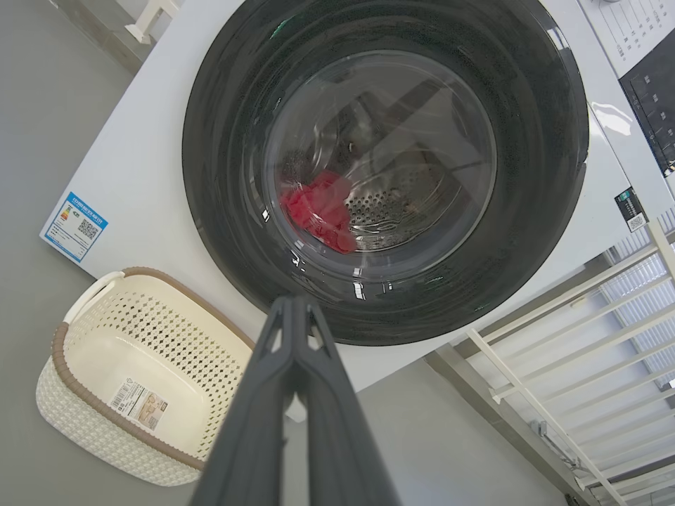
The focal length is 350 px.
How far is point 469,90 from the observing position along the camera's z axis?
0.394 meters

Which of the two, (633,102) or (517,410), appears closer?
(633,102)

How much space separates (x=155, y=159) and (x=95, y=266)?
0.710 feet

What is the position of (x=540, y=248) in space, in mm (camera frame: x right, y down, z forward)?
(248, -6, 442)

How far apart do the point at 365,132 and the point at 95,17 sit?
3.069 ft

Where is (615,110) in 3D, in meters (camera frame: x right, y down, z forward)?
(0.323, -0.166, 0.411)

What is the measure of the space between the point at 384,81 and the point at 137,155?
32.3 cm

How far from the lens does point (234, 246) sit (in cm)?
44.8

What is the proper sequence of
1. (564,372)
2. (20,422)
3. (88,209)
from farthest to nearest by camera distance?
(564,372) → (88,209) → (20,422)

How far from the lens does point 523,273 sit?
0.459m

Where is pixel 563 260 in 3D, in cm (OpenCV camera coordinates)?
(31.2, 1.0, 49.9)

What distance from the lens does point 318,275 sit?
0.500 m

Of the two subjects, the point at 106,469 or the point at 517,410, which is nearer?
the point at 106,469

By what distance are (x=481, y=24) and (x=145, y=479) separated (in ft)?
2.002

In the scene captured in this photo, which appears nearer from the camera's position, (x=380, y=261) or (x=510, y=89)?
(x=510, y=89)

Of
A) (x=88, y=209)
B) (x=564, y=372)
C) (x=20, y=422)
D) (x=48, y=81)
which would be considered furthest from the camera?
(x=564, y=372)

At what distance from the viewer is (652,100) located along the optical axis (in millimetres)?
411

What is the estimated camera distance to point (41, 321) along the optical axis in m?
0.423

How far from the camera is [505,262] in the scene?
1.498 ft

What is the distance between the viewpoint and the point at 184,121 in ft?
1.253

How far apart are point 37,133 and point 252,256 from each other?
1.767ft

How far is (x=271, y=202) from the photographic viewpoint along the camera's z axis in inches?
18.55

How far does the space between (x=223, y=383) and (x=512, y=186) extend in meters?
0.505
